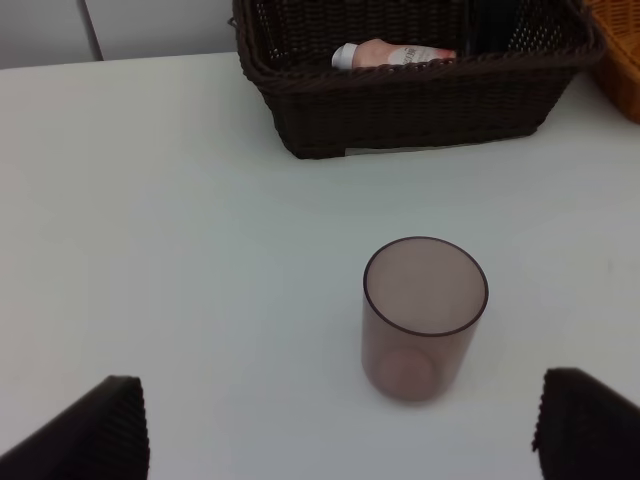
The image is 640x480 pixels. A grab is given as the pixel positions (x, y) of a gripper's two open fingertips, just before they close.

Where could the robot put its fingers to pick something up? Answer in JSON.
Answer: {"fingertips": [[344, 291], [497, 328]]}

